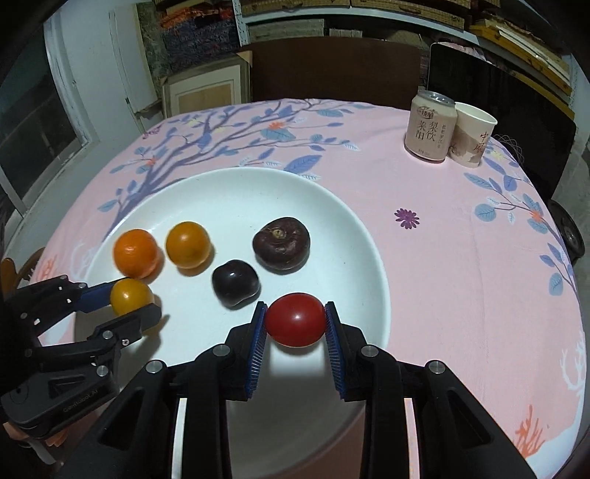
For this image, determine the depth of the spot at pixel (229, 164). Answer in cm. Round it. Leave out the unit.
28

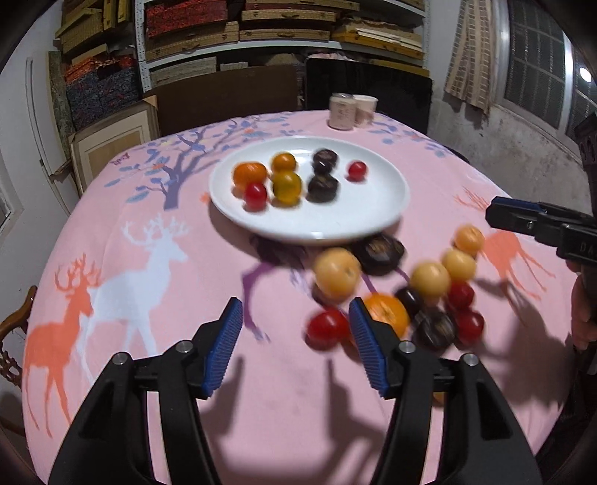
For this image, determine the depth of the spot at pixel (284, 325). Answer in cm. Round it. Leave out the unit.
18

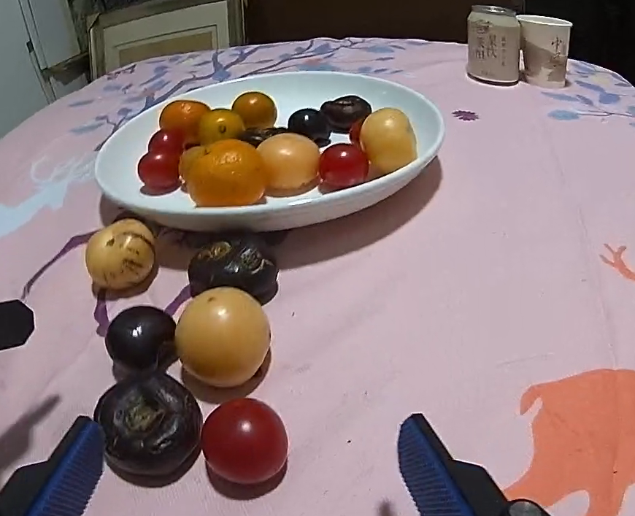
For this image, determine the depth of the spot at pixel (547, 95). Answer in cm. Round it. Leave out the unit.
45

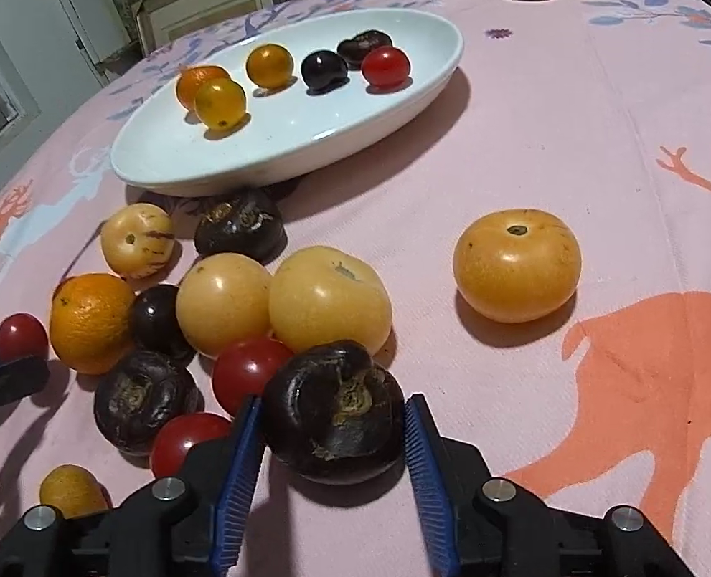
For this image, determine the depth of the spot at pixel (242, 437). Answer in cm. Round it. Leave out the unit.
10

